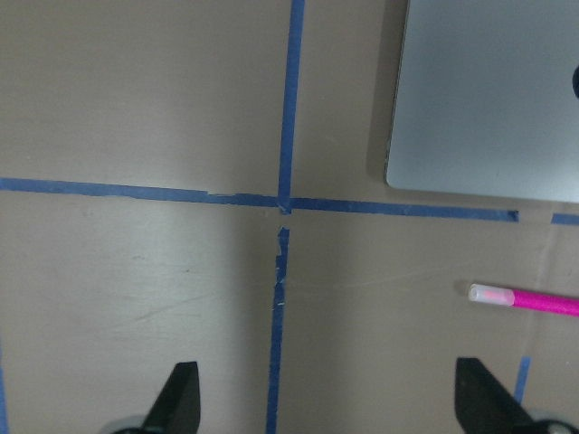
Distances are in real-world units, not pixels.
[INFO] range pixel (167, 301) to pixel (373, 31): 0.279 m
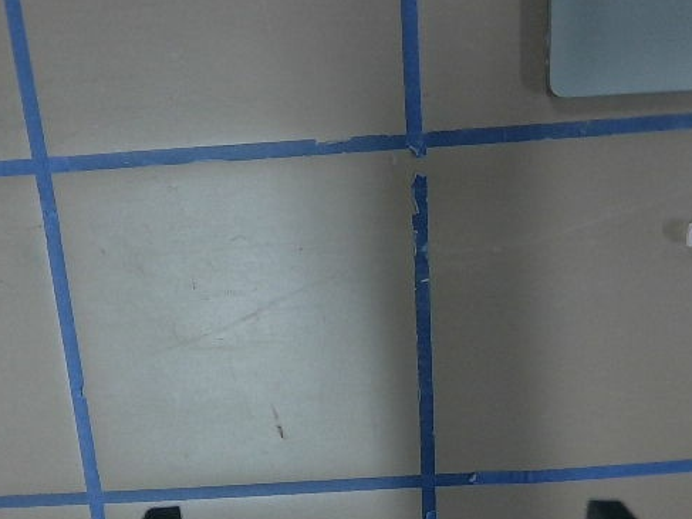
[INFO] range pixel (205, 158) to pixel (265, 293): 0.097 m
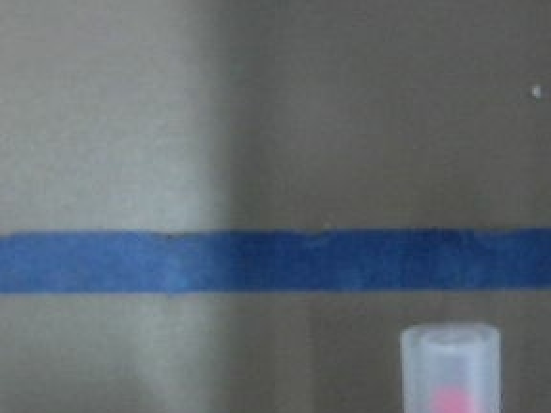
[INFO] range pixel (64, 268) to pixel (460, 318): 0.065 m
